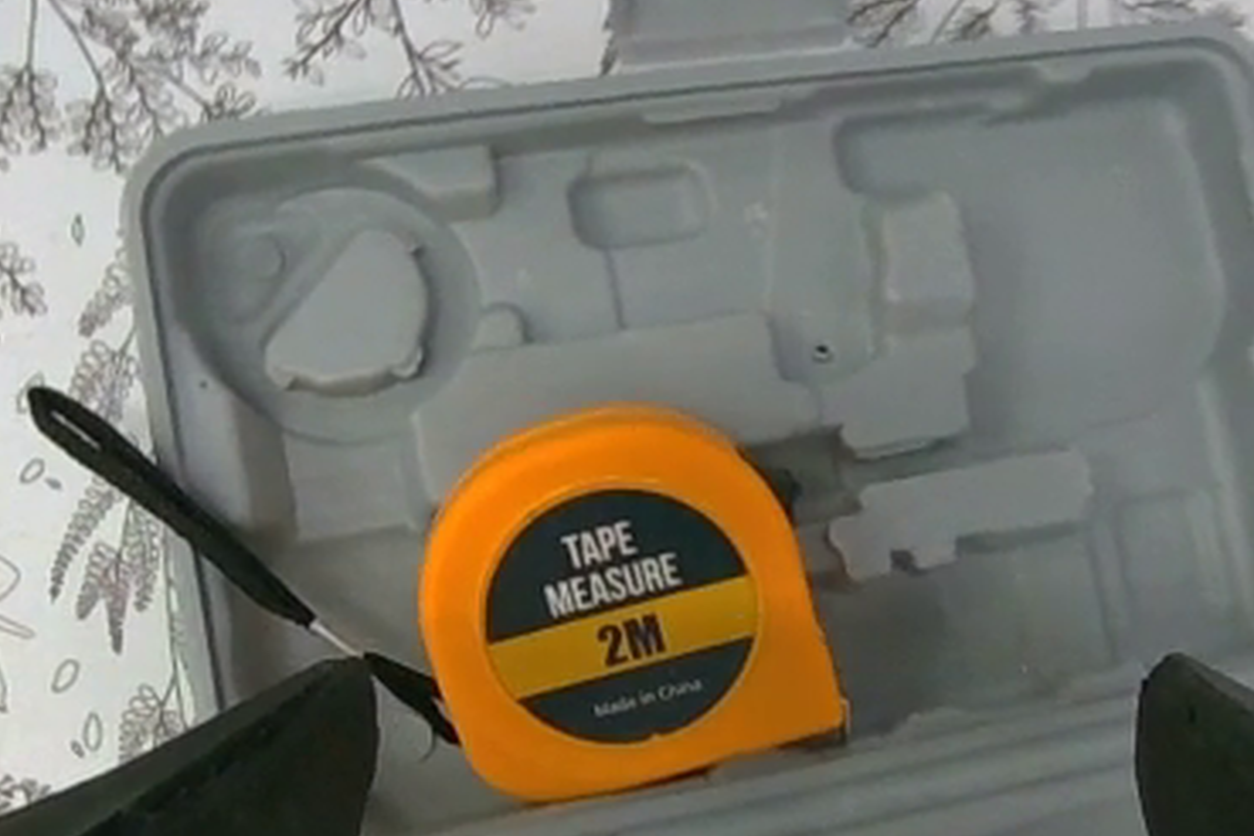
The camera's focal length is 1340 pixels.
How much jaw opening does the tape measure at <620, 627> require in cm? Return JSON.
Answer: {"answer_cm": 5.7}
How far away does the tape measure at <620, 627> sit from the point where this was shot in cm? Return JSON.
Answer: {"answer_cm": 20.0}
